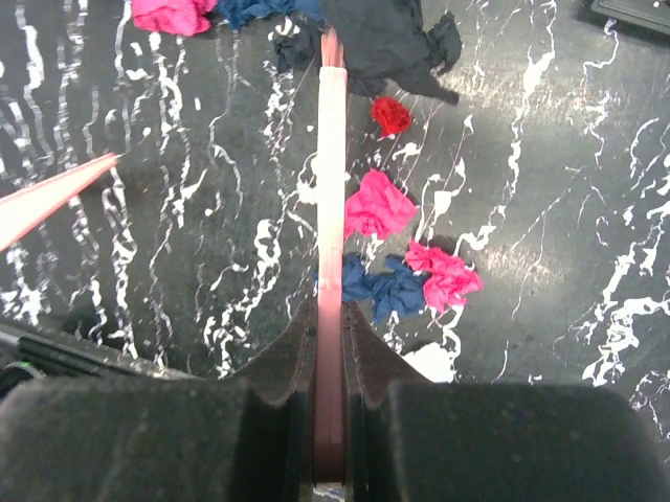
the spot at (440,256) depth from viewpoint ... 32.2 centimeters
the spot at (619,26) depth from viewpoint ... 26.4 centimeters
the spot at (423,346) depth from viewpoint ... 37.3 centimeters
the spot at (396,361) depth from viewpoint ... 9.0 centimeters
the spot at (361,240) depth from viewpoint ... 35.6 centimeters
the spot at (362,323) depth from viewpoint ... 12.0 centimeters
